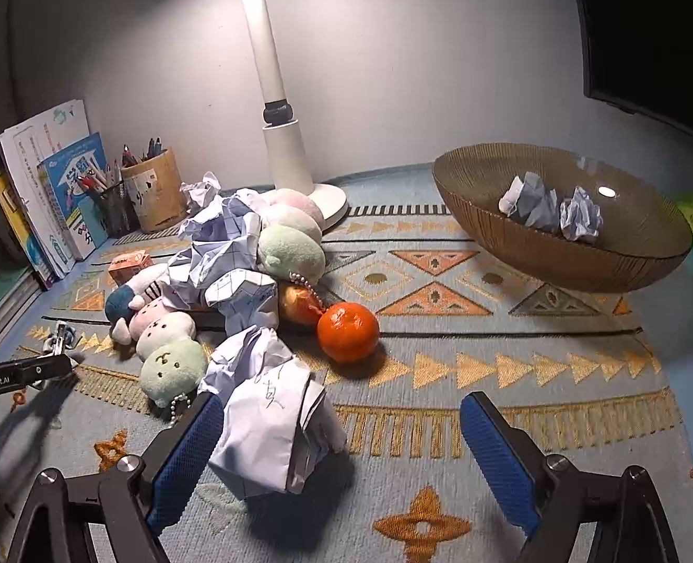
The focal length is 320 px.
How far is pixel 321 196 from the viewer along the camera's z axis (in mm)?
401

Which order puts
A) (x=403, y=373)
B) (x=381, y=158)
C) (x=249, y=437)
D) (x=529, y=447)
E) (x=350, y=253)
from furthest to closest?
(x=381, y=158)
(x=350, y=253)
(x=403, y=373)
(x=249, y=437)
(x=529, y=447)

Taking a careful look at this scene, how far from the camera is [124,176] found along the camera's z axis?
1.329 ft

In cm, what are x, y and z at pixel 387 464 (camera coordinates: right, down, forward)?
(2.1, 9.3, 14.4)

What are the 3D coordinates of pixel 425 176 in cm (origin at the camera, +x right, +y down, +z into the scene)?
(11.2, -15.0, 43.2)

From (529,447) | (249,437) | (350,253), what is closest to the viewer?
(529,447)

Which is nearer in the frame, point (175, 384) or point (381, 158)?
point (175, 384)

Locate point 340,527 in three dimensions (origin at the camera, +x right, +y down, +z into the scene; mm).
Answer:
(-2, 114, 119)

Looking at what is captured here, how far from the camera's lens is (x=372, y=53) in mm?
349

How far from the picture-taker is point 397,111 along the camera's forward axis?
0.393 meters

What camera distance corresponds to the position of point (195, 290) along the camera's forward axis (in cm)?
23.2

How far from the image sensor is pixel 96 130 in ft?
1.461

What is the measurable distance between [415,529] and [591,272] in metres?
0.181

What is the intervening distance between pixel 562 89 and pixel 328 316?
44.4 cm

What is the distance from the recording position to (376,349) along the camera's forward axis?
210 mm

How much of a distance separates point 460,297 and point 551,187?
0.242m

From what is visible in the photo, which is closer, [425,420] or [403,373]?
[425,420]

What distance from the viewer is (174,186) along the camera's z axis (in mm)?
450

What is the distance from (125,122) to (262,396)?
59.6 centimetres

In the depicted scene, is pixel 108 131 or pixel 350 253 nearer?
pixel 350 253

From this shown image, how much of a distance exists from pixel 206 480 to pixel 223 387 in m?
0.061

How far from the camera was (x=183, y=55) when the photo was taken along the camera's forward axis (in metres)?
0.366

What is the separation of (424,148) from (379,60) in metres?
0.140
